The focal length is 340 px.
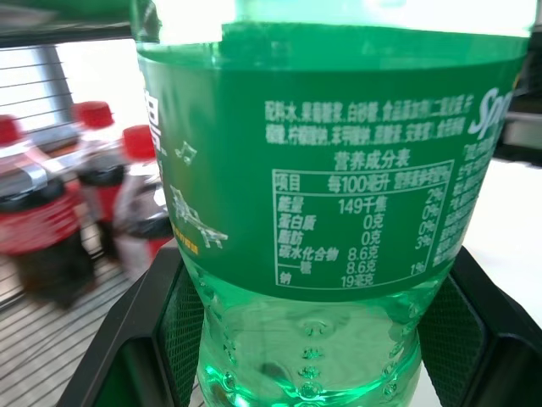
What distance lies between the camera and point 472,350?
0.199 feet

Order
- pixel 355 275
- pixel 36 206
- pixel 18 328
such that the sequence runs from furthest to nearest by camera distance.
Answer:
pixel 18 328 → pixel 36 206 → pixel 355 275

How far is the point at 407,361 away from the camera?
0.073 meters

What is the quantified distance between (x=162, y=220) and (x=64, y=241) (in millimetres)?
108

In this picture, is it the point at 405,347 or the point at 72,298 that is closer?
the point at 405,347

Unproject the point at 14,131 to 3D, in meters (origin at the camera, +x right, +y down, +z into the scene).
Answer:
(-0.183, -0.053, 0.237)

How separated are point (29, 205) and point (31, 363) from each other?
0.116m

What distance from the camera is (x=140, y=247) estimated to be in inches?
8.33

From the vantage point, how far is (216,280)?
0.201 feet

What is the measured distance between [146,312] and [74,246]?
0.812ft

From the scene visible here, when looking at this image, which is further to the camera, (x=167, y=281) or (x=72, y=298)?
(x=72, y=298)

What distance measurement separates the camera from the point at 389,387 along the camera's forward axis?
0.073 metres

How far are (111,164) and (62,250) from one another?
77mm

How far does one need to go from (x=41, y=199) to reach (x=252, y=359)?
238 millimetres

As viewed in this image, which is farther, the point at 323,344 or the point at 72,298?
the point at 72,298

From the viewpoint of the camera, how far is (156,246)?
0.210 m

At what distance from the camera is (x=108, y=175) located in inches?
10.77

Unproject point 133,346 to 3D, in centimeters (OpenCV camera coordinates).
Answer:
(-2.4, 2.5, 5.8)

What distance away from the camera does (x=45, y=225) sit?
0.804 ft

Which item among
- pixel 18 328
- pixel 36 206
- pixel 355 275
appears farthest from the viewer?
pixel 18 328

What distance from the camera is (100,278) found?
0.319 metres

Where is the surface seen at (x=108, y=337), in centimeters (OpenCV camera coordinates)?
(-2.9, 2.4, 5.9)
